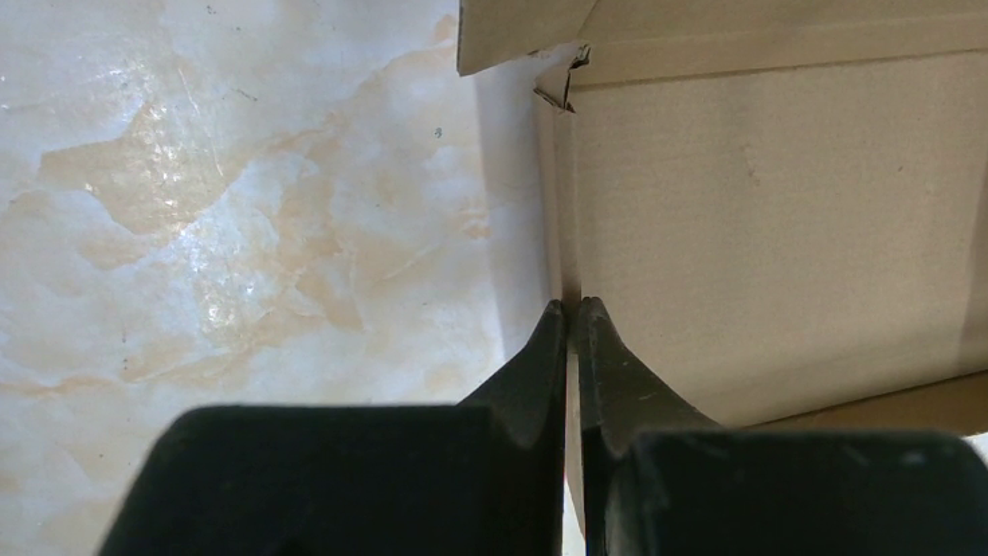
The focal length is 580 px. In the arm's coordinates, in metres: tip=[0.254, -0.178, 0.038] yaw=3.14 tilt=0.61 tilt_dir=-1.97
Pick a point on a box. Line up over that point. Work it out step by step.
Box: pixel (834, 226)
Spot straight below the gripper: (562, 286)
Gap right in the picture ≈ 0.094 m
Gap up in the picture ≈ 0.009 m
Picture right, in the arm's axes = (cos(yaw), sin(yaw)) = (cos(3.14), sin(3.14)) = (-1.000, 0.002)
Picture up, in the arm's axes = (-sin(yaw), cos(yaw)) = (-0.002, -1.000)
Move = gap right * picture right + gap up * picture up = 0.094 * (-1.000, 0.002) + 0.009 * (-0.002, -1.000) = (-0.094, -0.009) m
Goal = tip + move = (0.254, -0.178) + (-0.094, -0.009) = (0.160, -0.187) m
Distance to move = sqrt((-0.094)^2 + (-0.009)^2) = 0.094 m
Lined up before the move (within 0.02 m)? 0.094 >= 0.02, so no
